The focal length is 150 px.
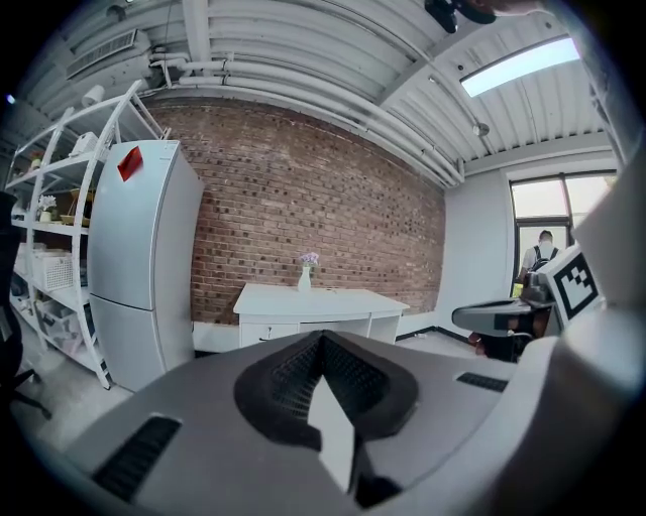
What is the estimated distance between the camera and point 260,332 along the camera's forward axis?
2.424ft

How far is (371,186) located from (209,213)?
1.665 metres

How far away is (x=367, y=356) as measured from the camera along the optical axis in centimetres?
7.3

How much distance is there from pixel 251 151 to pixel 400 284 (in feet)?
7.363

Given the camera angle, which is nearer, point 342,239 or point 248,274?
point 248,274

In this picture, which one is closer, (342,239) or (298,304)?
(298,304)

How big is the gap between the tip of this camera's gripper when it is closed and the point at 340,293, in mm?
1225

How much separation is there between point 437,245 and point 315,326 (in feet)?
7.634

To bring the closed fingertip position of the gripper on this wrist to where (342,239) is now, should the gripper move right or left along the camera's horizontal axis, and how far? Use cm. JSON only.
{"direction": "right", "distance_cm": 19.0}

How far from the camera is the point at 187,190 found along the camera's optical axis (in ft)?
2.377

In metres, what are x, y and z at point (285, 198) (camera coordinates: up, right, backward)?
(0.531, -0.335, -1.281)

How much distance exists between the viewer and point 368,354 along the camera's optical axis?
2.93 inches

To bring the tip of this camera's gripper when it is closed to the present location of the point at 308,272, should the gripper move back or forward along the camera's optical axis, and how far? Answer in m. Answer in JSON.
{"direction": "forward", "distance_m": 1.094}

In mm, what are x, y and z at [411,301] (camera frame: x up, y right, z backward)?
(-647, 1287, -1996)

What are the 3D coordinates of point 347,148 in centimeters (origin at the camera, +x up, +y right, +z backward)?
(123.3, 27.9, -149.3)

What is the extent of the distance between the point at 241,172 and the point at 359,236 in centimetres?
129.1

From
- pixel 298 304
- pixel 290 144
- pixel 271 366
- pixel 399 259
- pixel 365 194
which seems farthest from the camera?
pixel 399 259

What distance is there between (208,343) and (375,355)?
156.8cm

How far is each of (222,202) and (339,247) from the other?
113.6cm

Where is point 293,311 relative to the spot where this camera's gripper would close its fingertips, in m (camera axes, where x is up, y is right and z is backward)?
(-0.229, -0.162, -0.646)

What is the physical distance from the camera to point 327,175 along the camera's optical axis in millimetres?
1419

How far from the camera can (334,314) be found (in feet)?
2.969

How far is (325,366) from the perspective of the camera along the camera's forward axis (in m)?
0.099

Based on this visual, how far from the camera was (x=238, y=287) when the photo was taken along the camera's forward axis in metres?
1.172

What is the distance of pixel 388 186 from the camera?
1.727m

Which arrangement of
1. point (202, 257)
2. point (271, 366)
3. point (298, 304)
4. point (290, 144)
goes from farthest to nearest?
point (290, 144), point (202, 257), point (298, 304), point (271, 366)

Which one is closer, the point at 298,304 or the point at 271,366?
the point at 271,366
